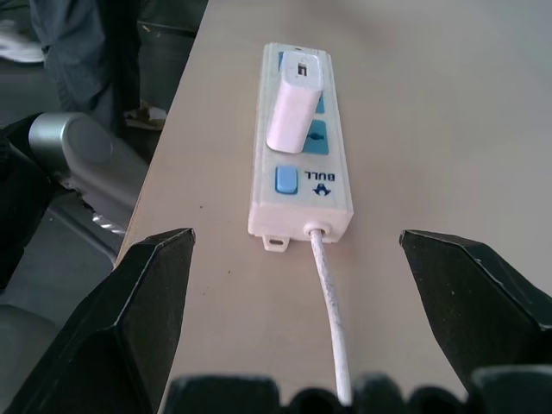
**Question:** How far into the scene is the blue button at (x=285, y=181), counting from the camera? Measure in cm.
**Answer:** Maybe 18.4 cm.

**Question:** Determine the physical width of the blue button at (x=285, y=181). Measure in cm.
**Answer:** Looks like 1.2 cm.

